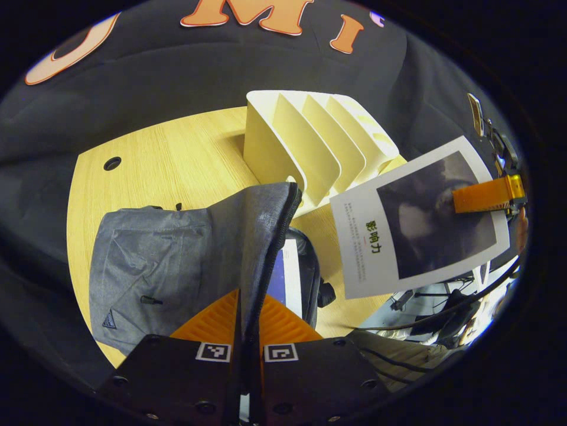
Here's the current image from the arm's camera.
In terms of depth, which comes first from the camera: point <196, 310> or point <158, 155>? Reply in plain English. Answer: Comparing point <196, 310> with point <158, 155>, the nearer to the camera is point <196, 310>.
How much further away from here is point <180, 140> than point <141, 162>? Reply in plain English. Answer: Along the optical axis, point <180, 140> is offset behind point <141, 162> by 6.8 centimetres.
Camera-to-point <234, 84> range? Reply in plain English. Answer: The estimated depth of point <234, 84> from the camera is 47.0 centimetres.
